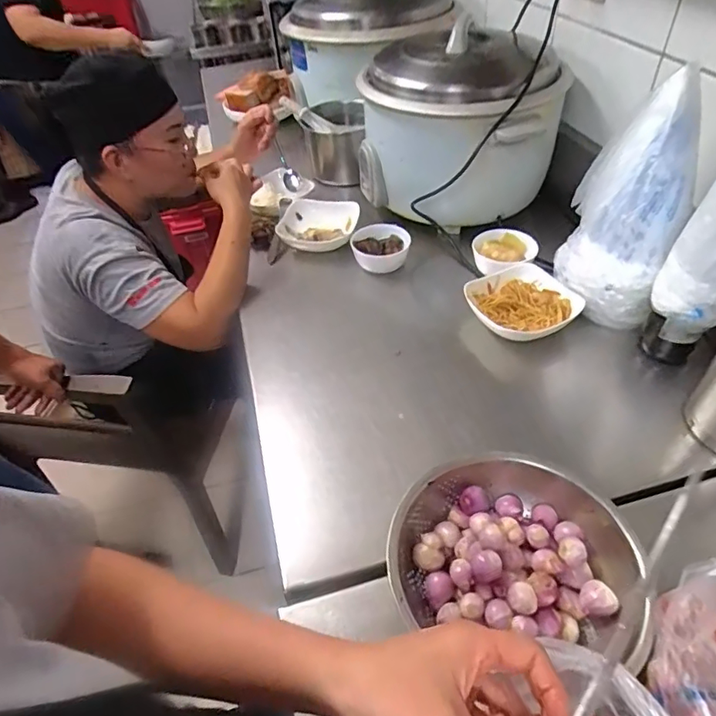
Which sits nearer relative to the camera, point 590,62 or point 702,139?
point 702,139

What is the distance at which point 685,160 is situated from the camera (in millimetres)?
652

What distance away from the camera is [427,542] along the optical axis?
20.19 inches

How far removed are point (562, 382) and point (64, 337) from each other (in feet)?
3.011

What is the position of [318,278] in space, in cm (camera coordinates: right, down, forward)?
(-7.5, -15.0, 96.1)

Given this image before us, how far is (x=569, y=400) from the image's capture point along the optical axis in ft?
2.642

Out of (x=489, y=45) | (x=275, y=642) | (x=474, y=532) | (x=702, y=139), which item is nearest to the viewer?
(x=275, y=642)

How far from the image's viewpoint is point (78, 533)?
1.057 feet

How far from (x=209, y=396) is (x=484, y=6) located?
3.906ft

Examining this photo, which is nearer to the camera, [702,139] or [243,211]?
[702,139]

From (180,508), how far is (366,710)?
3.446 feet

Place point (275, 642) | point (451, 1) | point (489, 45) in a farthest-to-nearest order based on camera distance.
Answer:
point (451, 1) > point (489, 45) > point (275, 642)

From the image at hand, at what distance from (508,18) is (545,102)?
0.641 meters

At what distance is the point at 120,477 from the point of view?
46.47 inches

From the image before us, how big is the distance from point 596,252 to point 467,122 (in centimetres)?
32.4

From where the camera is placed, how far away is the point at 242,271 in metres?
0.920

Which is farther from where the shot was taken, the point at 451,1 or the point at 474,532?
the point at 451,1

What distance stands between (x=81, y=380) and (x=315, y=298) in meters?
0.429

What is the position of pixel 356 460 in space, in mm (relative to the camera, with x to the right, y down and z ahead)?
(-2, 130, 642)

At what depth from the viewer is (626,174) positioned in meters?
0.687

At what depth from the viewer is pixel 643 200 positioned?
679 mm

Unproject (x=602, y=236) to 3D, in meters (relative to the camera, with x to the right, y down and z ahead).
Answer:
(0.351, -0.174, 0.727)

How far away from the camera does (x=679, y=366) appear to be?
2.420ft
